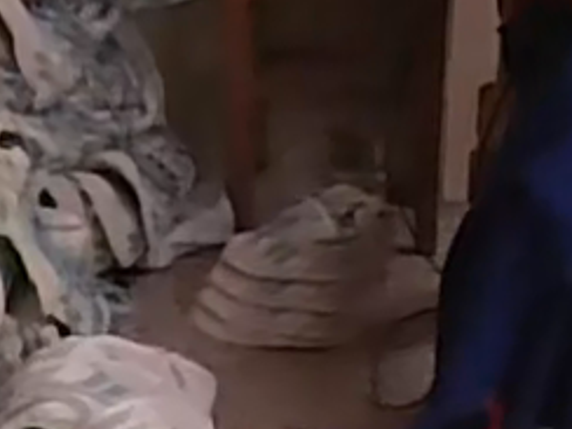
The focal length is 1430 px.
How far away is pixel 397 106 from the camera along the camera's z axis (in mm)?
1955

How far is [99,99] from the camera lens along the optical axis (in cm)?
193.5

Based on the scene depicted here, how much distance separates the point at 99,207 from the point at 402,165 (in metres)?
0.42

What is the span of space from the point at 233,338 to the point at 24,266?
362 mm

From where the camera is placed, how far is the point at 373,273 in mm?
1694

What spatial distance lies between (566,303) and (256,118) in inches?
32.41

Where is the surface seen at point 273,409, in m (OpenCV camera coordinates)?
(-0.014, 0.220, 1.613)

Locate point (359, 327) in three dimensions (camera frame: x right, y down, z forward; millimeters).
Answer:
(89, 135, 1708)

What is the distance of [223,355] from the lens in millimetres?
1710

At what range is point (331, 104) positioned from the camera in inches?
77.71

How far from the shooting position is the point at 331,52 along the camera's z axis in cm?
195.1

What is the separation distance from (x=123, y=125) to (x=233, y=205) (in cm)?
18.8

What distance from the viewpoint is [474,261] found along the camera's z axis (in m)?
1.29

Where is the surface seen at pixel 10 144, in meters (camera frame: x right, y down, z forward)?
(-0.303, -0.077, 1.606)

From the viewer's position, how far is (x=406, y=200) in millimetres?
1974

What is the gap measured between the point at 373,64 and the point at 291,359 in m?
0.45

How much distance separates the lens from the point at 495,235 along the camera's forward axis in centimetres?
124.7

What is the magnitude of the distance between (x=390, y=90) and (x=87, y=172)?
0.43m
